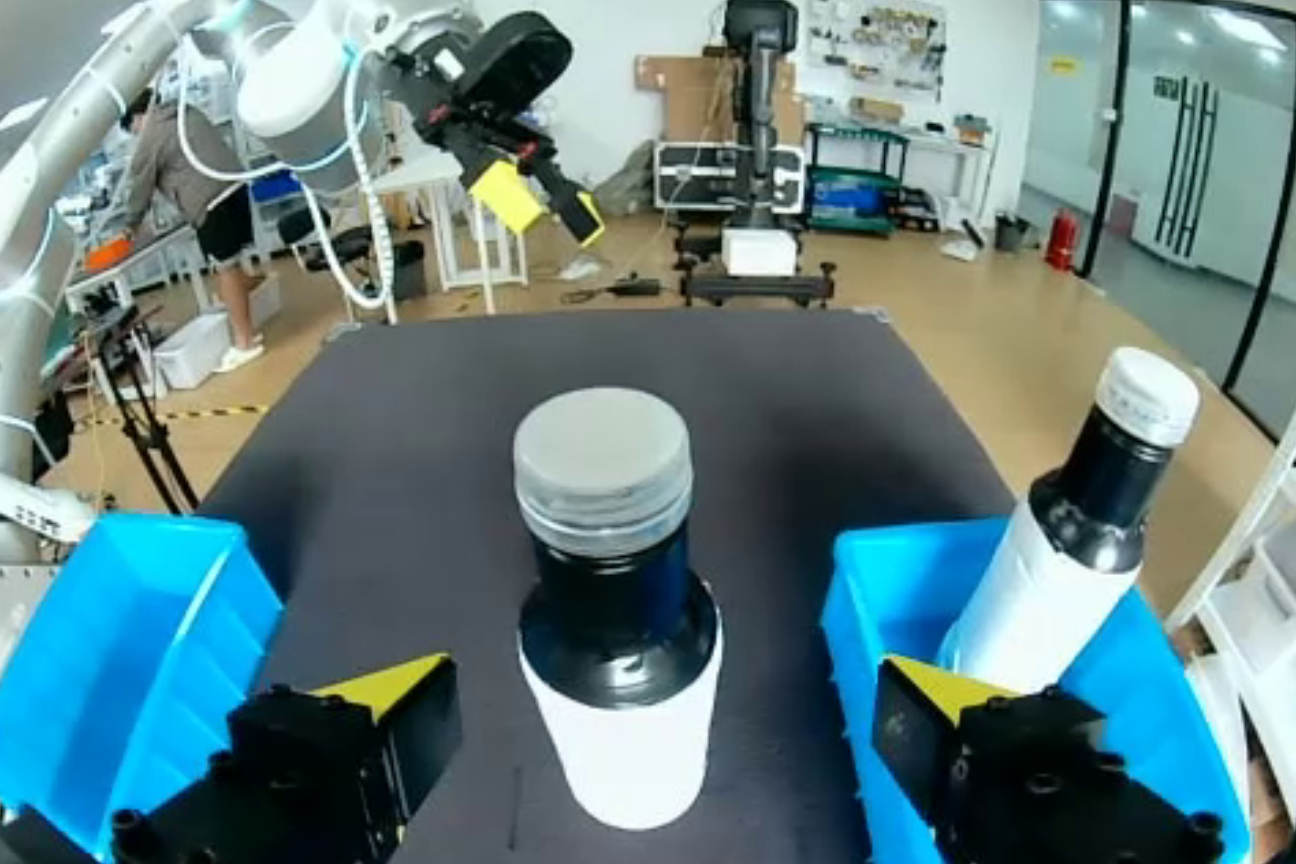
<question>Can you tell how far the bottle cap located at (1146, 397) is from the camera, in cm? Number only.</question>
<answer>15.1</answer>
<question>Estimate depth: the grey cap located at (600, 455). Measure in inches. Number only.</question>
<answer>4.8</answer>
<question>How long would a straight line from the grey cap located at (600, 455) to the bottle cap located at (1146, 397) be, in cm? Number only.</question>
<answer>17.7</answer>
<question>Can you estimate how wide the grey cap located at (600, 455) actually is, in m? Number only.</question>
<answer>0.038</answer>
